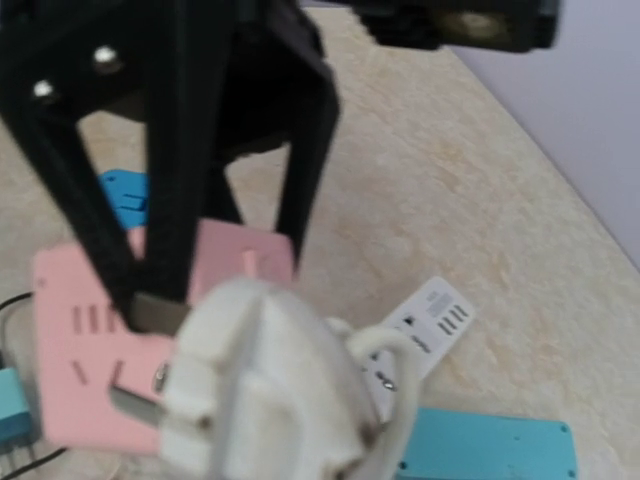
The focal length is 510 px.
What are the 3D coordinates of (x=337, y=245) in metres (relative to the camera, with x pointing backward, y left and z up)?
(-0.447, -0.020, -0.004)

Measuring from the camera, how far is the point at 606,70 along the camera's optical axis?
0.54 meters

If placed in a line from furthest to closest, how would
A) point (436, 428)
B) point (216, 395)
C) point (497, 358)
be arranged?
point (497, 358) → point (436, 428) → point (216, 395)

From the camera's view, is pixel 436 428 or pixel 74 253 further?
pixel 436 428

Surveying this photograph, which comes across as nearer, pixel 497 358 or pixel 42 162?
pixel 42 162

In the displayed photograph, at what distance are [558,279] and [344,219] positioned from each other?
0.24m

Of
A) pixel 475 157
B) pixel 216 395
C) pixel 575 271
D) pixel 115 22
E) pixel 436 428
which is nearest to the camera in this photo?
pixel 216 395

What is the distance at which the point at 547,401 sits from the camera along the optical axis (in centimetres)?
41.3

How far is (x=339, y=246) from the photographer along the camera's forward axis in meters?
0.45

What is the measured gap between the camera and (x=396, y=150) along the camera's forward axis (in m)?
0.55

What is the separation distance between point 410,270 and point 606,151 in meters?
0.32

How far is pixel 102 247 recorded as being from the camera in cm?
11.6

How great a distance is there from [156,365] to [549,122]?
2.109 ft

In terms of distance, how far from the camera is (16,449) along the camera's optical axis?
0.28 m

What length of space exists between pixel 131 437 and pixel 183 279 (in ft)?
0.14

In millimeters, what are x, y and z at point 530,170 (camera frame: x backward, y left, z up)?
(-604, -268, 87)

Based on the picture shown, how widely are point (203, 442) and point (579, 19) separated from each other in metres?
0.66

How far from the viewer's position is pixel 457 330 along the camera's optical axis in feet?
1.31

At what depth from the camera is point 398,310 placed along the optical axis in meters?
0.39

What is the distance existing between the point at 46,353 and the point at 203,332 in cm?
9.0

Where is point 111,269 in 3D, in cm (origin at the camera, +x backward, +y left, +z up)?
(-11.6, 4.8, -0.7)

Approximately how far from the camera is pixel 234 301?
71 mm
